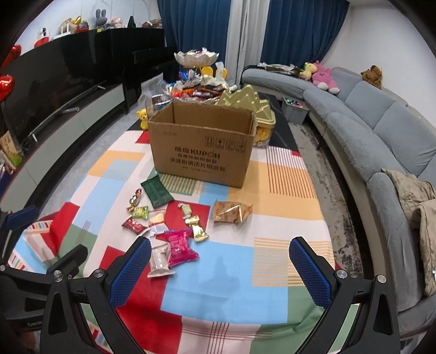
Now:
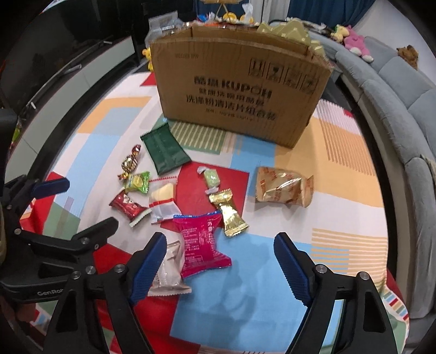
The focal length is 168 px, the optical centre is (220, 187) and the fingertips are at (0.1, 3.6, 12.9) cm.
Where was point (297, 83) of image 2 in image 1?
[234, 147]
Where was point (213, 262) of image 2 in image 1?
[188, 256]
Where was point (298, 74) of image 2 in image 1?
[233, 142]
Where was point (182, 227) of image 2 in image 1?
[169, 237]
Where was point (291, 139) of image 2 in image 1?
[238, 182]
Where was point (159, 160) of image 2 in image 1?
[154, 199]
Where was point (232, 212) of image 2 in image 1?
[199, 229]
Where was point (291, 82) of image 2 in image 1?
[230, 147]
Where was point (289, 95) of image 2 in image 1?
[230, 155]
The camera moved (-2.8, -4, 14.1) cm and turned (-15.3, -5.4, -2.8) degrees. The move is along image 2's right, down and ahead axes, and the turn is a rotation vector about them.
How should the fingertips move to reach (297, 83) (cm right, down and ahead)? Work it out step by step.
Match in image 1: (234, 147)
Lens distortion: too large to triangulate
Depth ≈ 15.1 cm
Right of the camera ≈ 8.9 cm
Down from the camera ≈ -11.9 cm
Offset = (right, down, depth) - fingertips = (8.9, -11.9, 15.1) - (0.1, 3.6, 12.9) = (8.8, -15.5, 2.2) cm
If I closed now, would that point be between the fingertips? no
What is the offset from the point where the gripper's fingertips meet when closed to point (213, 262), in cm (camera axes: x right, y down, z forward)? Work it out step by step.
Match in image 1: (188, 256)
Lens distortion: small
Without the rotation = (188, 256) rotated by (15.3, 5.4, 2.8) degrees = (204, 206)
Disparity in y = 206 - 262 = -56 px
Pixels from centre = 206 - 187 = 19 px
Depth = (focal length · move down - pixels from centre · move ahead) / disparity = (168 · (-4) - 19 · 14.1) / (-56) = (-672 - 267.9) / (-56) = -939.9 / (-56) = 16.8 cm
Right of the camera ≈ -0.8 cm
Down from the camera ≈ 8.0 cm
Offset = (right, down, depth) - fingertips = (-0.8, 8.0, 16.8) - (0.1, 3.6, 12.9) = (-0.9, 4.4, 3.9) cm
If I closed now, would that point be between the fingertips? no
